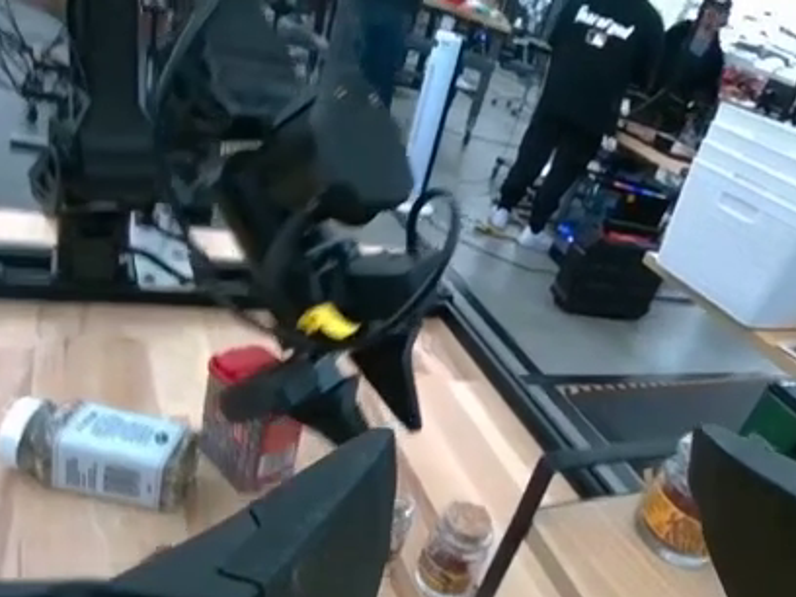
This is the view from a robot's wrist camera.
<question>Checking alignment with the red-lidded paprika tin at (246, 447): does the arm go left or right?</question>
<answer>Left.</answer>
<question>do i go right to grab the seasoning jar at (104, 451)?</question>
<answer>No.</answer>
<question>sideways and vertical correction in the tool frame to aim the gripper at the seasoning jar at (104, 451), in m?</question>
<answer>Left: 0.240 m and down: 0.140 m.</answer>
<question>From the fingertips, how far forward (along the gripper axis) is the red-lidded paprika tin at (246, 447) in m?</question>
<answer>Around 0.279 m.</answer>
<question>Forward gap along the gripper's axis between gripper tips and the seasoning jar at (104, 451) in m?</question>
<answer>Around 0.240 m.</answer>
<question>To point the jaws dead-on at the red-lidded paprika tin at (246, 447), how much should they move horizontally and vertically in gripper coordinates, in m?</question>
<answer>Left: 0.169 m and down: 0.158 m.</answer>
